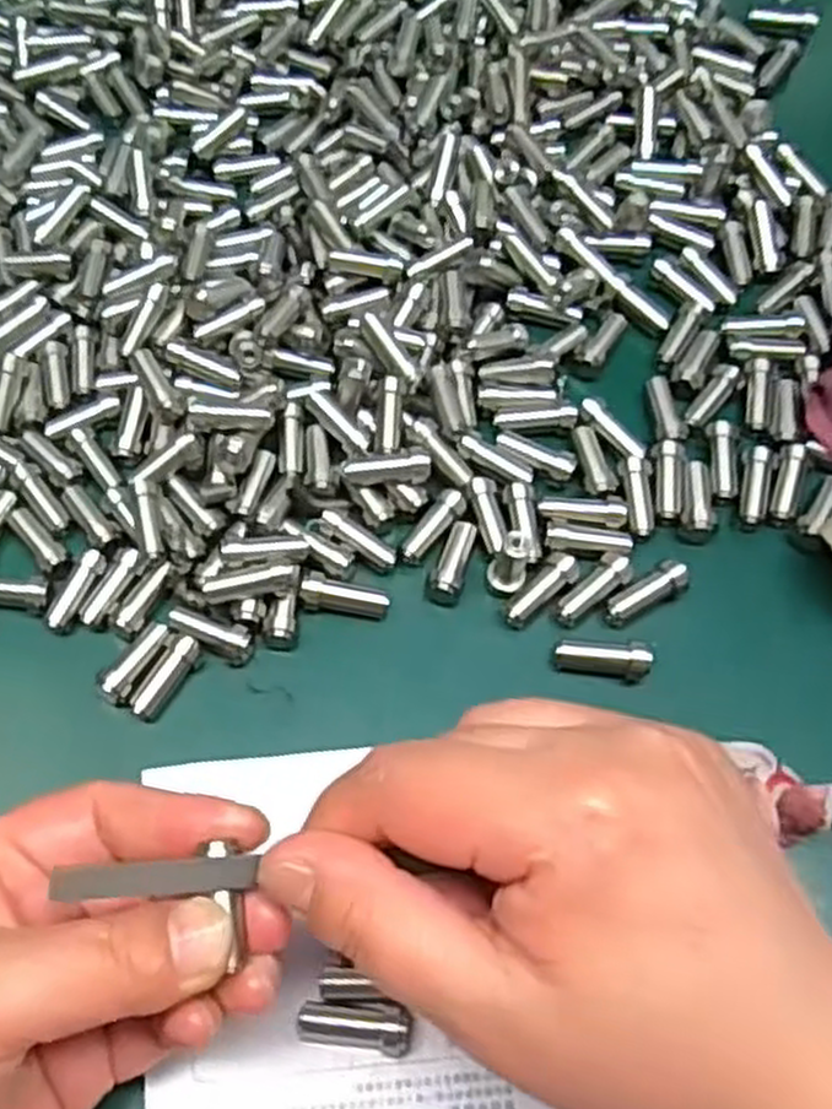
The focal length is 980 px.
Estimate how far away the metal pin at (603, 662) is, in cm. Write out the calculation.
Endpoints: (551, 658), (654, 664)
Real size ≈ 3.0 cm
Size in the image = √((654 - 551)² + (664 - 658)²) = 103 px
Distance = focal length × real size / size in the image = 980 × 3.0 / 103 = 28.5 cm
